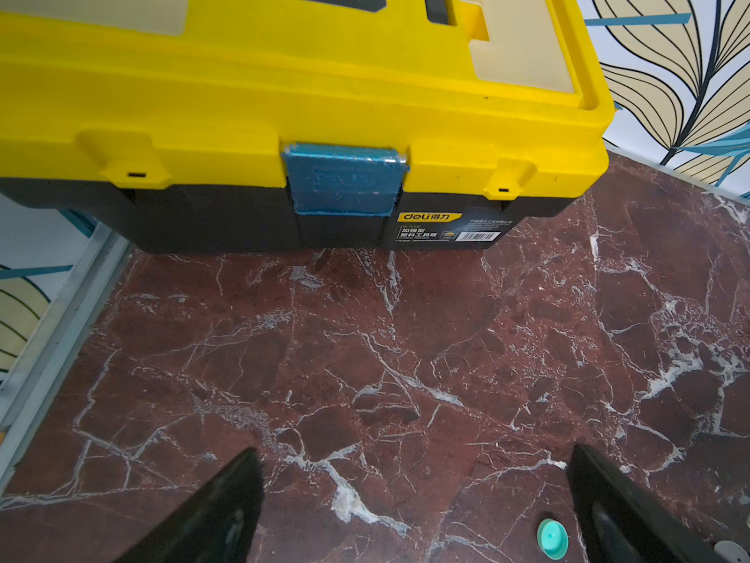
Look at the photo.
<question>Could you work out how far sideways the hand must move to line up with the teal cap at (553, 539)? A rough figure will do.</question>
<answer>right by 12 cm</answer>
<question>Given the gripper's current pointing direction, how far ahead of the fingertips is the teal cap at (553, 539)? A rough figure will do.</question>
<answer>9 cm</answer>
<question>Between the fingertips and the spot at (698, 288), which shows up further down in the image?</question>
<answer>the fingertips</answer>
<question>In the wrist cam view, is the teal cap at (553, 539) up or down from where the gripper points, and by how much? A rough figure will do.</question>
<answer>down by 23 cm</answer>
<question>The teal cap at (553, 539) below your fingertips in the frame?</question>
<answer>yes</answer>
